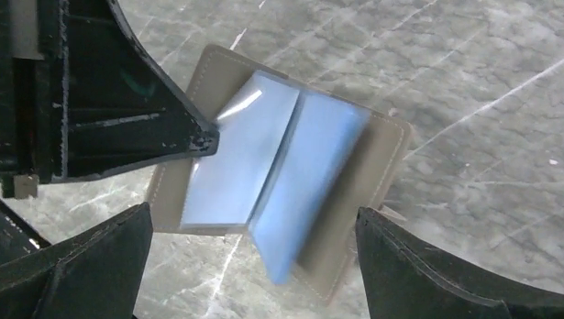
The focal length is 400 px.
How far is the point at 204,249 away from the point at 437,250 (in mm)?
206

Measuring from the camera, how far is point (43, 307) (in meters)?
0.076

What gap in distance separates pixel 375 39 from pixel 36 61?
0.203 meters

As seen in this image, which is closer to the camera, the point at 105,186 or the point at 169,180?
the point at 169,180

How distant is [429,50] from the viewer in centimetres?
25.8

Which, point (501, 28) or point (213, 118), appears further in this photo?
point (501, 28)

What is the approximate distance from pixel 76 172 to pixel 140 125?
3.3 cm

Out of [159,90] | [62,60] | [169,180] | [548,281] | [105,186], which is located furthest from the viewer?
[105,186]

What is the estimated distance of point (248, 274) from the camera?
0.273 metres

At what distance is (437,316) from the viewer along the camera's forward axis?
78 millimetres

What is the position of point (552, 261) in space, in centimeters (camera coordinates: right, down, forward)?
(16.2, 6.1, 24.2)

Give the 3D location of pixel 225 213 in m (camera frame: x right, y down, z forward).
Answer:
(-0.031, 0.030, 0.218)

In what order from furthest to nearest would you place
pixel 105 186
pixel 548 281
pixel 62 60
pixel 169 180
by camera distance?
pixel 105 186 → pixel 548 281 → pixel 169 180 → pixel 62 60

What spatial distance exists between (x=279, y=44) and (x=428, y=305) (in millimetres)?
223

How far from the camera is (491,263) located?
24.8 centimetres

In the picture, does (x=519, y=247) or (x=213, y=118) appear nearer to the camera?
(x=213, y=118)

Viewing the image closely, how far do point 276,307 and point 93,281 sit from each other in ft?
0.626

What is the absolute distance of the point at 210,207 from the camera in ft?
0.698

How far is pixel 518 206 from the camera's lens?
247 mm

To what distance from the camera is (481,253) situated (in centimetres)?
24.9

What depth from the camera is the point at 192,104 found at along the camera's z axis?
0.609 ft

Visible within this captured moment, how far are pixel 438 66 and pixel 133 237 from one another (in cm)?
21.4

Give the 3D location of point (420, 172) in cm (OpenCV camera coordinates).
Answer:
(8.8, 0.9, 25.6)
